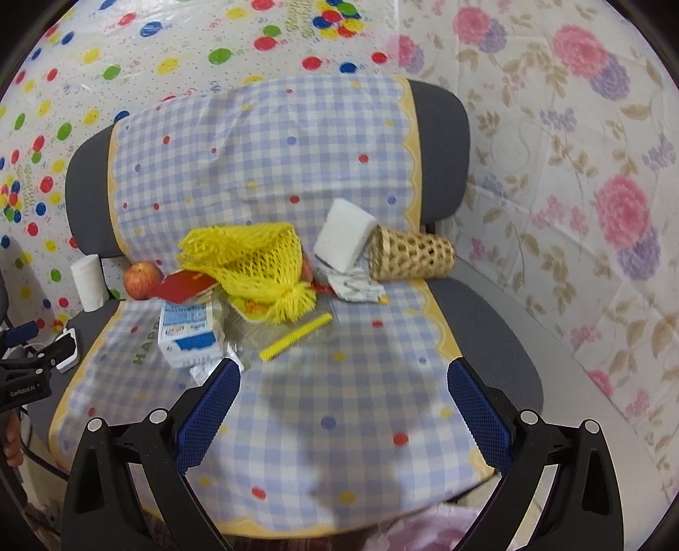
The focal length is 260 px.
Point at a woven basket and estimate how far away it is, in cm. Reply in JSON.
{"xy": [410, 256], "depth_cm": 39.2}
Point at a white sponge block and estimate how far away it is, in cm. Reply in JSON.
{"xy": [344, 239], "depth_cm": 40.0}
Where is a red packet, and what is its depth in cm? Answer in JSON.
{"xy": [183, 285], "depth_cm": 28.4}
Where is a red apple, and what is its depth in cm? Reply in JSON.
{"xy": [142, 279], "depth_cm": 38.1}
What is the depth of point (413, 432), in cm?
22.4
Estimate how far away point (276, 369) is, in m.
0.283
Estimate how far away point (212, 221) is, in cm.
38.3
